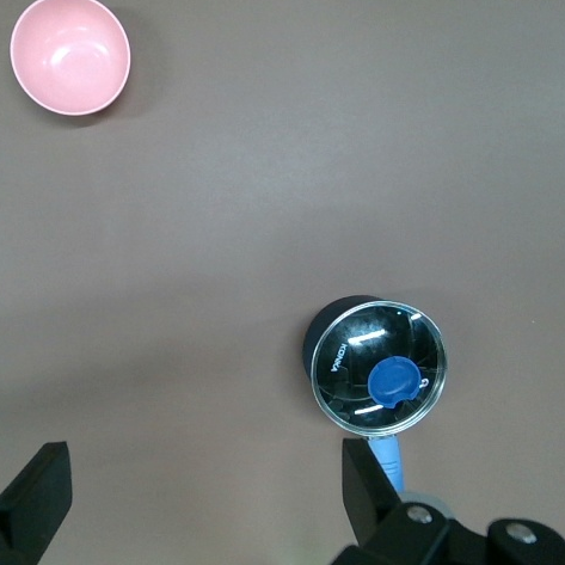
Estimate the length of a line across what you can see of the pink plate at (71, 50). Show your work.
True size ≈ 13.4 cm
Edge pixels: (11, 54), (129, 54)
Size in the image = 129 - 11 = 118 px
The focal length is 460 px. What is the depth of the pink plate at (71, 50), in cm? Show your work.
Depth = focal length × true size / size in the image = 460 × 13.4 / 118 = 52.2 cm
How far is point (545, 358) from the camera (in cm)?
66.4
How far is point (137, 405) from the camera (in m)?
0.640
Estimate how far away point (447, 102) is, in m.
0.606
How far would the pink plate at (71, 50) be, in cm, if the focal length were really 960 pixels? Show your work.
Depth = focal length × true size / size in the image = 960 × 13.4 / 118 = 109.0 cm
